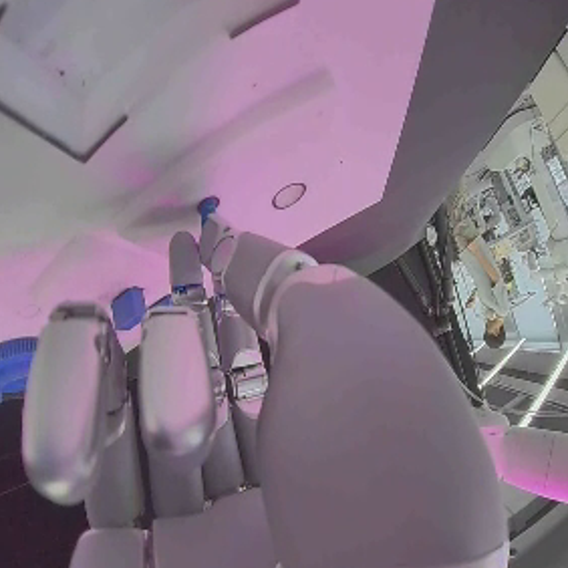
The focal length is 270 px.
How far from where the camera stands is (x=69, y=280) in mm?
127

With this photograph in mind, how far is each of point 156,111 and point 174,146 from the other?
17 millimetres

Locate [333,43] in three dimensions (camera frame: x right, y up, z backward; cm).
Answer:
(1.8, 7.4, -9.0)

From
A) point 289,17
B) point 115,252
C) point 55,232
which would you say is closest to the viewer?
point 289,17

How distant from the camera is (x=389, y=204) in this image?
0.283 meters

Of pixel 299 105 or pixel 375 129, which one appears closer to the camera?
pixel 299 105

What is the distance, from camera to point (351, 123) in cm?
13.8

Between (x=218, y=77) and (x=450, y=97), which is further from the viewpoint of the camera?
(x=450, y=97)

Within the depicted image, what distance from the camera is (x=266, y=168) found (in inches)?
5.39

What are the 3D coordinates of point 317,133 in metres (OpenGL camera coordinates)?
(0.017, 0.062, -0.133)

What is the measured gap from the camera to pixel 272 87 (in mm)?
97

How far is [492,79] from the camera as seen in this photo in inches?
5.56

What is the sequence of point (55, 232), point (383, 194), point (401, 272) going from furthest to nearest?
1. point (401, 272)
2. point (383, 194)
3. point (55, 232)

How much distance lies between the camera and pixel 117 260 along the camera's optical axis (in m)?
0.137

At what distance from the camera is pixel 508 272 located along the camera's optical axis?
8.851 ft

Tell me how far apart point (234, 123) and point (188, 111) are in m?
0.021

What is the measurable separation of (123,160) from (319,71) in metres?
0.081

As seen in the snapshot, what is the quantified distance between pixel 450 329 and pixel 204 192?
708 millimetres

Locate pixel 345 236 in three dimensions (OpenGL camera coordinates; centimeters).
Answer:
(7.1, 4.5, -31.3)

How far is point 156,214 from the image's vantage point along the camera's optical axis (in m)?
0.125

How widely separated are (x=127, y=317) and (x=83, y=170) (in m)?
0.094

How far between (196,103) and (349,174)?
12.6 cm

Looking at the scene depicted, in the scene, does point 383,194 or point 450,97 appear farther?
point 383,194
